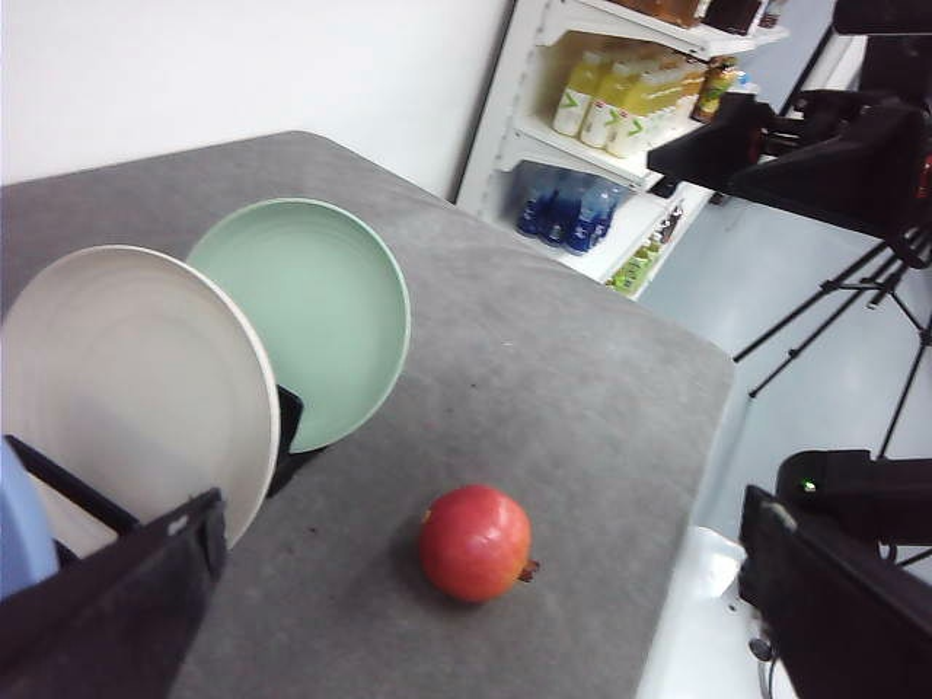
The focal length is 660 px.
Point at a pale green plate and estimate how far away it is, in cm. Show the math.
Pixel: (309, 273)
Edges: (259, 202), (374, 411)
Size in the image = sqrt((374 - 259)^2 + (411 - 202)^2) = 239 px
Physical size: about 20.3 cm
Depth = focal length * physical size / size in the image = 660 * 20.3 / 239 = 56.1 cm
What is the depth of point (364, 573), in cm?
48.1
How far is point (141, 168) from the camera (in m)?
0.865
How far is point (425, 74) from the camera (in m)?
1.424
